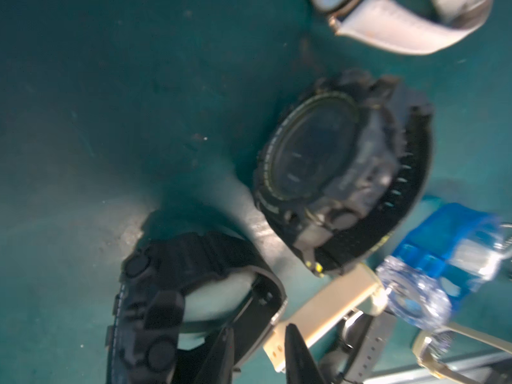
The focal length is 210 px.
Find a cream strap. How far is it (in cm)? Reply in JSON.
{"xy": [357, 287], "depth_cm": 10.0}
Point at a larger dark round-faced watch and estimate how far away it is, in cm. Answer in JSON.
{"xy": [342, 171], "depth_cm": 5.7}
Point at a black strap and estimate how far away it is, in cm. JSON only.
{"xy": [165, 269], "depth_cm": 7.8}
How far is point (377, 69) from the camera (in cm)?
9.8
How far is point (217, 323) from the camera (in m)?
0.124
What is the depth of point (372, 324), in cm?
13.7
